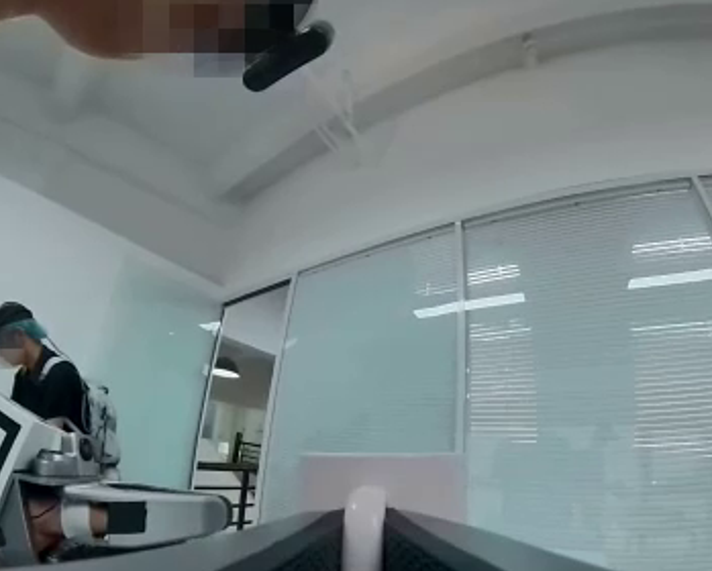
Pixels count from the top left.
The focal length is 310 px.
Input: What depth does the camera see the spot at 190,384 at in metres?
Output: The distance from the camera to the spot at 190,384 is 2.40 metres.
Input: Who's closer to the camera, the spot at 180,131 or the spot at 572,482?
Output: Comparing the spot at 180,131 with the spot at 572,482, the nearer to the camera is the spot at 572,482.
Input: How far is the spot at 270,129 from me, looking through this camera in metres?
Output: The z-distance from the camera to the spot at 270,129 is 2.70 metres.
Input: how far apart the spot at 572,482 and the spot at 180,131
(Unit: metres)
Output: Going straight from the spot at 572,482 to the spot at 180,131 covers 3.73 metres.
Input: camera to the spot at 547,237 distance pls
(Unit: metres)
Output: The camera's distance to the spot at 547,237 comes out to 1.36 metres.
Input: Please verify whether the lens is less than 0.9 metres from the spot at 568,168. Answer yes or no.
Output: no
